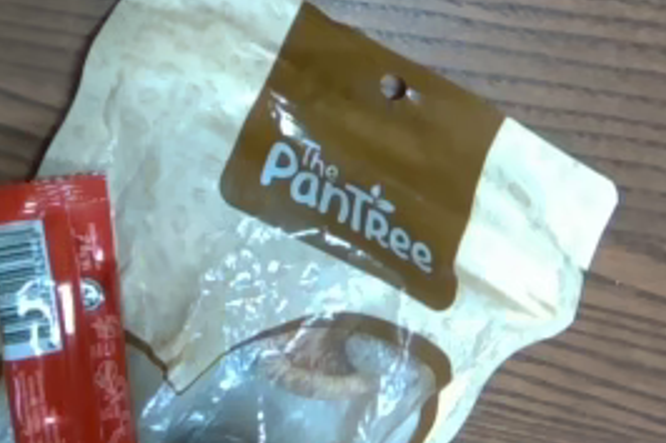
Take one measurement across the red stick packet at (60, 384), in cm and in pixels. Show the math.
Physical span ≈ 2.8 cm
Edge pixels: (7, 391), (126, 376)
Span in the image = √((126 − 7)² + (391 − 376)²) = 120 px
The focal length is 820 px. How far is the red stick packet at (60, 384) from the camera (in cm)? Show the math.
Distance from the camera = focal length × physical span ÷ span in the image = 820 × 2.8 ÷ 120 = 19.1 cm
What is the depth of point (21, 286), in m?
0.195
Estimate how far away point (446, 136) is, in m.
0.229
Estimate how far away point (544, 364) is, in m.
0.244
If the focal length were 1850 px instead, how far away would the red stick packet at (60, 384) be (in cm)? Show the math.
Distance from the camera = focal length × physical span ÷ span in the image = 1850 × 2.8 ÷ 120 = 43.2 cm
